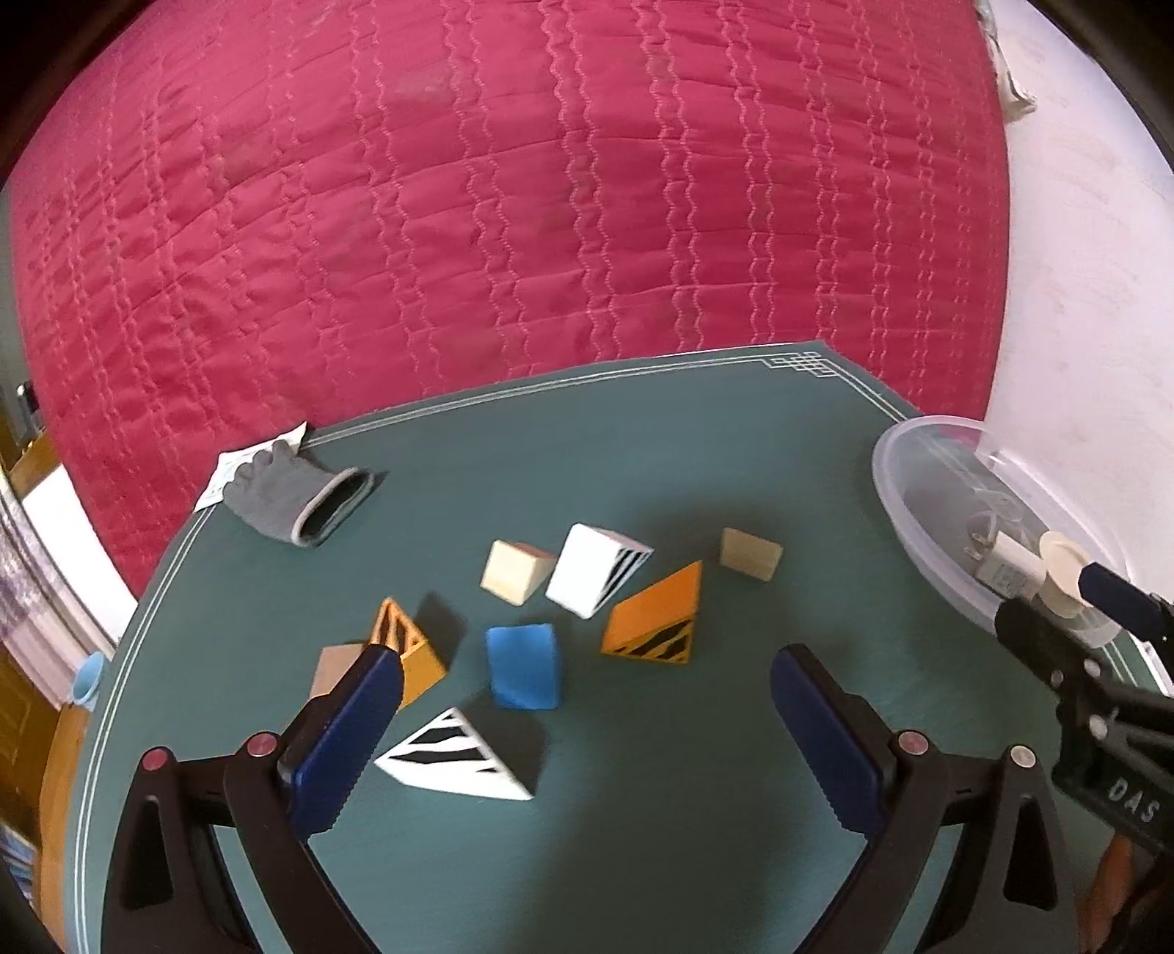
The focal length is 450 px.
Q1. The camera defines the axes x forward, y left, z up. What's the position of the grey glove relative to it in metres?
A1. 0.323, 0.244, 0.016

